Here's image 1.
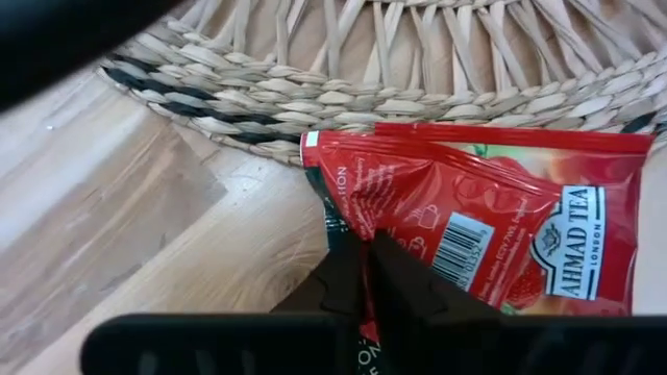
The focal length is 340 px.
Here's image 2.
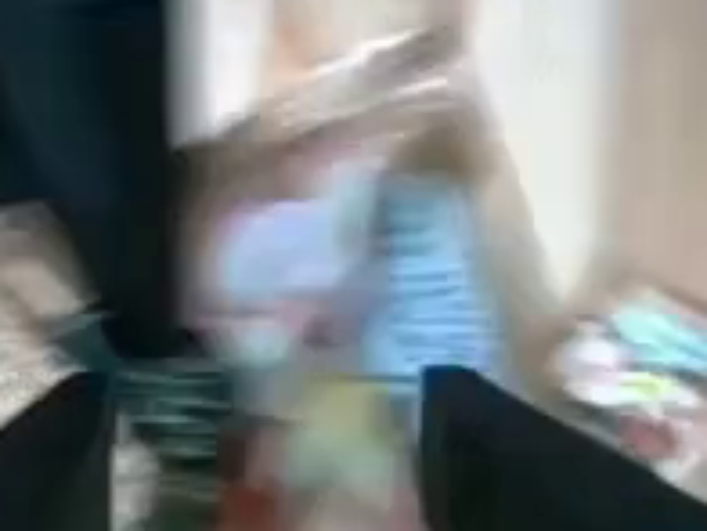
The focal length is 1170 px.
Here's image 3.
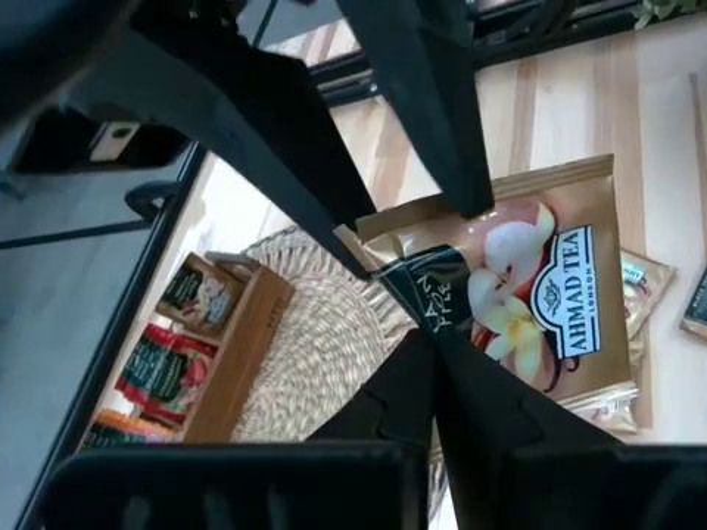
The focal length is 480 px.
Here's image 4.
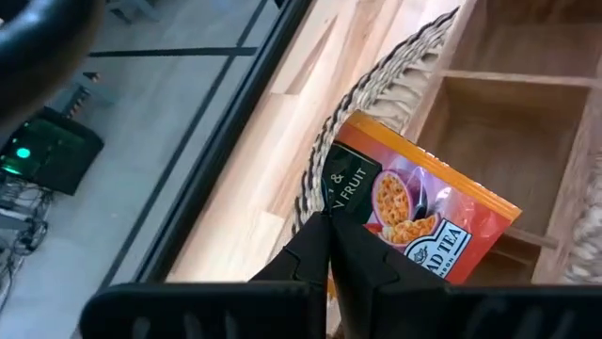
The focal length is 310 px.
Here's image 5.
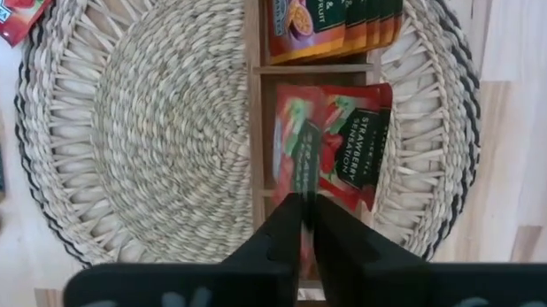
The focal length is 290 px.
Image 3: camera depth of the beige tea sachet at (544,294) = 11.1 centimeters
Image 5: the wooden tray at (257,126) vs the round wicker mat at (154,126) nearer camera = the wooden tray
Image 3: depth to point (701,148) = 33.9 centimeters
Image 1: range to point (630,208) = 9.9 centimeters
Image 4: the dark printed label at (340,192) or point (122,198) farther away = point (122,198)
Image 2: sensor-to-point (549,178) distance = 41.6 centimeters
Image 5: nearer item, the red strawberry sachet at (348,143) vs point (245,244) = point (245,244)
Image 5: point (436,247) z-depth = 23.6 centimeters
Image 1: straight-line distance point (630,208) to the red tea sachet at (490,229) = 4.1 centimeters
